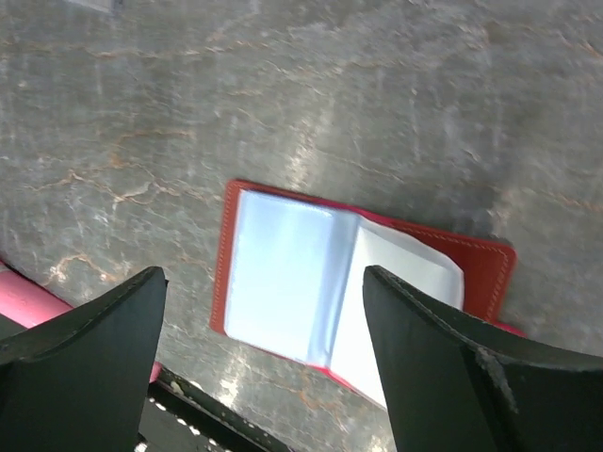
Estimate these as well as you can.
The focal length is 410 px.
[INFO] range to point (285,226): 9.0in
[INFO] direct distance point (285,226)–point (340,237): 1.2in
[INFO] point (567,132) observed depth: 7.4in
